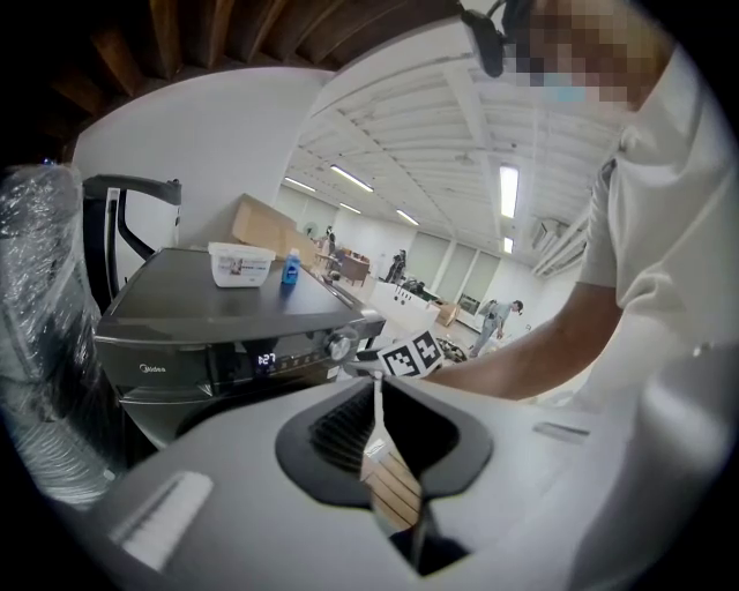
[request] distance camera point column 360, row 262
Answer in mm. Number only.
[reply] 4844
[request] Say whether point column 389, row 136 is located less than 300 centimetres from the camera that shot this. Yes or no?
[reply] Yes.
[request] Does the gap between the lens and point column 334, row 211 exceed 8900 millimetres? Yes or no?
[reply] No.
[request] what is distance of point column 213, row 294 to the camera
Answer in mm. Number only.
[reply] 306
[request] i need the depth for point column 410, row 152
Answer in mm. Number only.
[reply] 2214
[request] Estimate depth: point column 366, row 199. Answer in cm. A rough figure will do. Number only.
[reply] 472
